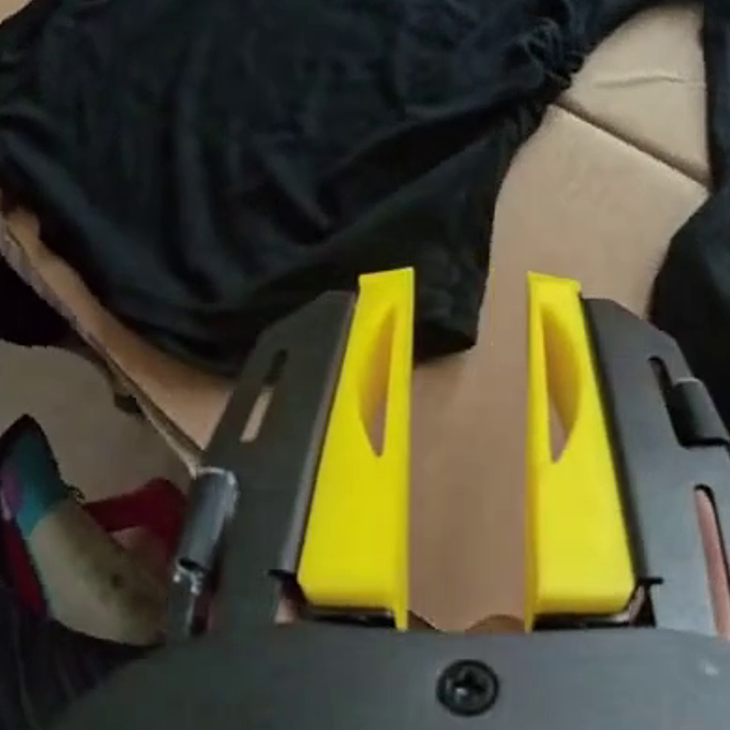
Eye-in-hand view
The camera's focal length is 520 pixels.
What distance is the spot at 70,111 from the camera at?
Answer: The spot at 70,111 sits about 35.4 cm away.
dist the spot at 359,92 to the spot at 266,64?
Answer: Straight line: 7.8 cm.
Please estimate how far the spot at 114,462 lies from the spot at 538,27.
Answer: Around 112.9 cm, point to point.
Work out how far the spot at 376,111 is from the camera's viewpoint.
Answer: About 30.0 cm.
